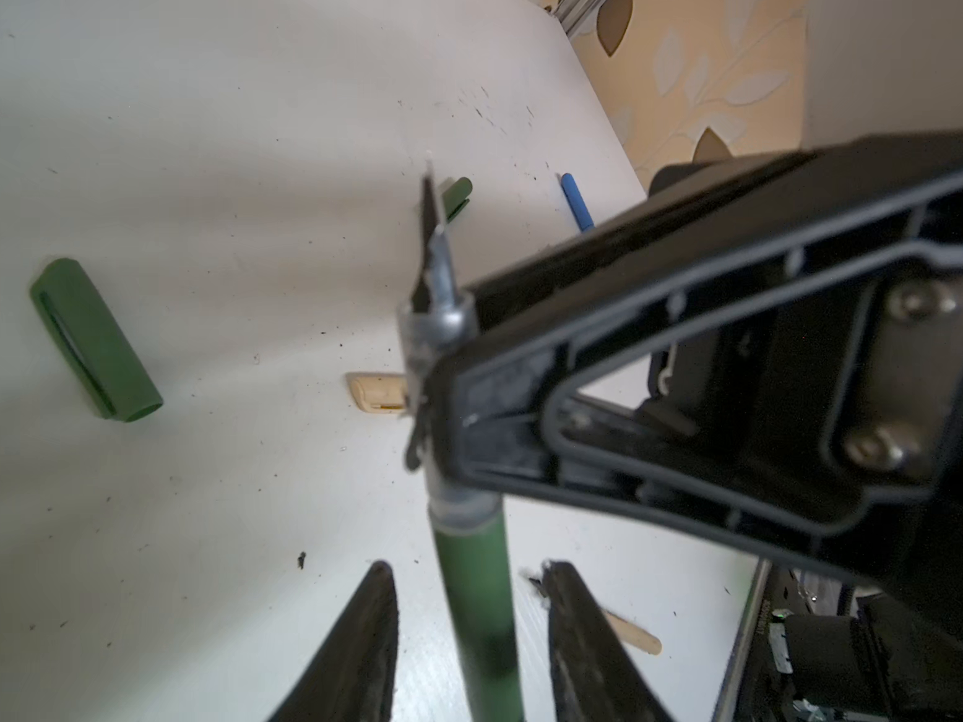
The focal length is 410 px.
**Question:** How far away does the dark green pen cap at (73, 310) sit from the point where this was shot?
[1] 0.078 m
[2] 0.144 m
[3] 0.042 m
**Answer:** 2

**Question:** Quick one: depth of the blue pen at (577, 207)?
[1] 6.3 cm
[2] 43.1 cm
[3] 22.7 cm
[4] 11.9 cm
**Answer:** 2

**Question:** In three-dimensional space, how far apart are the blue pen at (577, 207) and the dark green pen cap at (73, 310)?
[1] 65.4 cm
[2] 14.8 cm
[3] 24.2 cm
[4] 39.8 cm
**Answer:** 4

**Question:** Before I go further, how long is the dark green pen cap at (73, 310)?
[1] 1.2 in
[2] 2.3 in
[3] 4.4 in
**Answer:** 2

